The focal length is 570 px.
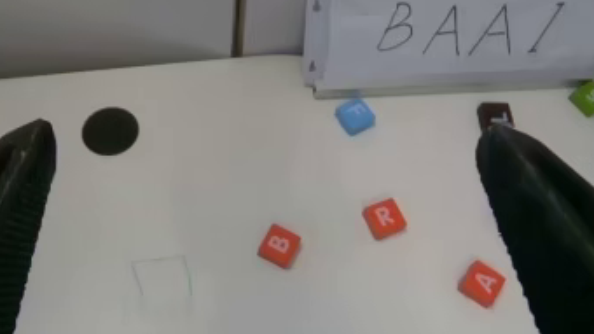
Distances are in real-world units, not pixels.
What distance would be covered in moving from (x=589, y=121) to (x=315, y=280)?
0.358 m

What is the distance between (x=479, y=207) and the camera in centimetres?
58.4

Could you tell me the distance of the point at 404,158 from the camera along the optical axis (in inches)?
23.56

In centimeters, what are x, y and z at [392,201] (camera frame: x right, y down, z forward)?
(8.8, 3.3, 55.4)

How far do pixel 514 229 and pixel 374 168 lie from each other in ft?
1.556

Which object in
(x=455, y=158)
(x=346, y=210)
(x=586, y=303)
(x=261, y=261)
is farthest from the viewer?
(x=455, y=158)

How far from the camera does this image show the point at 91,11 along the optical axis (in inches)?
21.07

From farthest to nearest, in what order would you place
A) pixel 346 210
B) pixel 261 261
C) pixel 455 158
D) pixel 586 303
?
pixel 455 158 → pixel 346 210 → pixel 261 261 → pixel 586 303

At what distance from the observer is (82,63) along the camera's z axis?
1.956 feet

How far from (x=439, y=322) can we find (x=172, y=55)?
0.381m

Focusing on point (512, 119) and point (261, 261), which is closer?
point (261, 261)

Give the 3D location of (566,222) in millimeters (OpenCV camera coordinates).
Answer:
(43, 9, 98)

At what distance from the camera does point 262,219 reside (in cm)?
54.3

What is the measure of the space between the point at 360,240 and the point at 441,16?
245mm

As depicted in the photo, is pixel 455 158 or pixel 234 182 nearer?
pixel 234 182

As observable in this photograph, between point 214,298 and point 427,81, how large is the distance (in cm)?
32.4

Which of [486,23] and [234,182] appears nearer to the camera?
[234,182]

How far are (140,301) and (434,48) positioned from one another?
0.394m

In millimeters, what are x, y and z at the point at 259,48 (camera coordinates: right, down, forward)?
(-43, -133, 630)

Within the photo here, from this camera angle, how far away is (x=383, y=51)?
1.991 ft

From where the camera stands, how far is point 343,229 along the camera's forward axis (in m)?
0.551

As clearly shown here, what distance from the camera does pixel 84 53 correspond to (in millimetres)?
583

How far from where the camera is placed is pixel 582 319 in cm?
9.4
